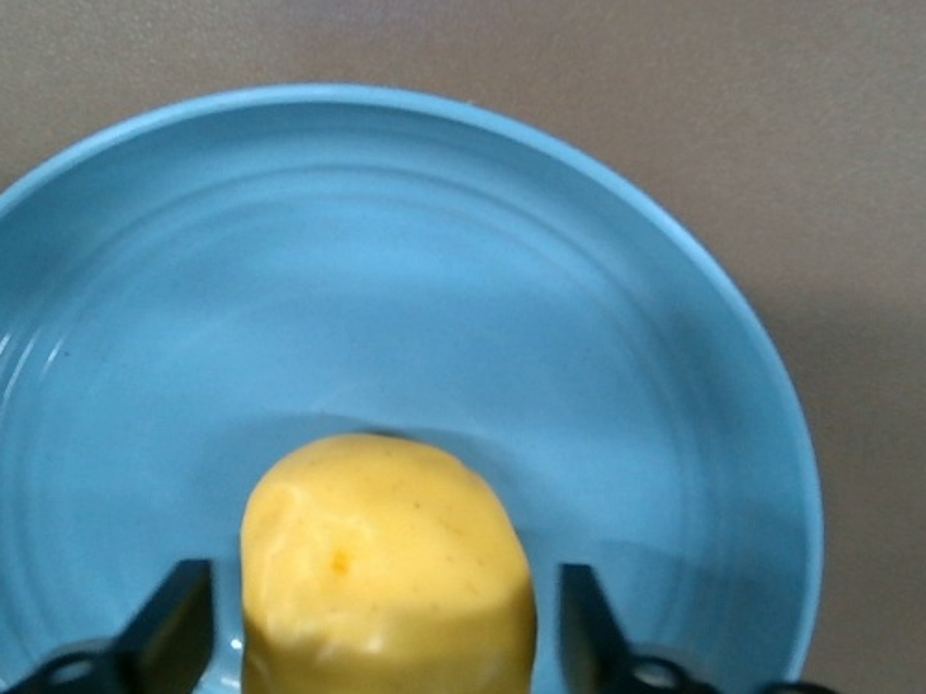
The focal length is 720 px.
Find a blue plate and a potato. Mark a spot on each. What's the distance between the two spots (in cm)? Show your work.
Blue plate: at (344, 271), depth ~ 15.2 cm
Potato: at (386, 596), depth ~ 12.7 cm
Offset across the image ~ 6.0 cm
Depth offset = 15.2 - 12.7 = 2.5 cm
Distance = sqrt(offset across the image**2 + depth offset**2) = sqrt(6.0**2 + 2.5**2) = 6.5 cm
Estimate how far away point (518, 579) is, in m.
0.138
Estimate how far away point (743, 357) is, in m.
0.144
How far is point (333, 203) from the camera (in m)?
0.146
